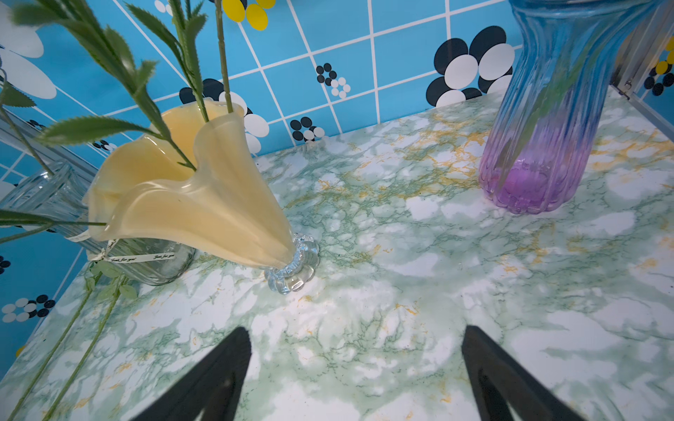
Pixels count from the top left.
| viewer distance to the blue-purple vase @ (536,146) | 9.8 in. |
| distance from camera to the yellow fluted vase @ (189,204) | 7.2 in. |
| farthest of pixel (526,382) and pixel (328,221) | Pixel (328,221). |
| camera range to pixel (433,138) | 17.2 in. |
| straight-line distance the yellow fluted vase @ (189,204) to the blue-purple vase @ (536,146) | 13.2 in. |
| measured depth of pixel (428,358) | 9.8 in. |
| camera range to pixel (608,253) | 10.0 in. |
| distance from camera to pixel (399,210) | 14.4 in. |
